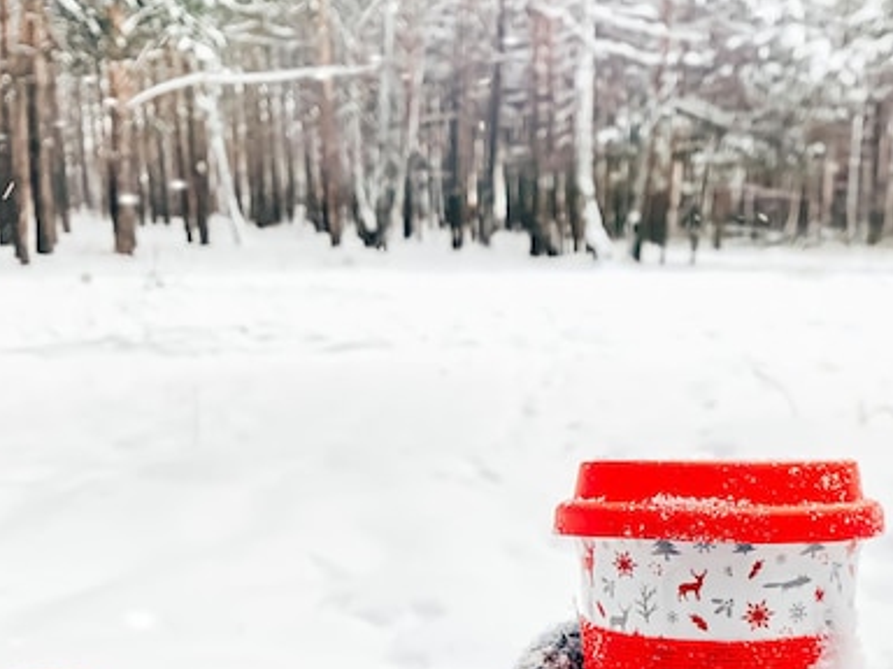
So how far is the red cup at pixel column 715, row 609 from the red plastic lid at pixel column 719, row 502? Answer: 1.1 inches.
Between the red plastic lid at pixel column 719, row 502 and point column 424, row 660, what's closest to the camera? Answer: The red plastic lid at pixel column 719, row 502.
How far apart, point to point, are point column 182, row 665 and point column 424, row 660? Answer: 5.1 inches.
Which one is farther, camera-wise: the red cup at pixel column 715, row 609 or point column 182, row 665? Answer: Point column 182, row 665.
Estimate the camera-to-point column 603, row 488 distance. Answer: 16.1 inches.
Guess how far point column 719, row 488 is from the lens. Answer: 15.6 inches.
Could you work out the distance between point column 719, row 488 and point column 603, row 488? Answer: 1.4 inches.
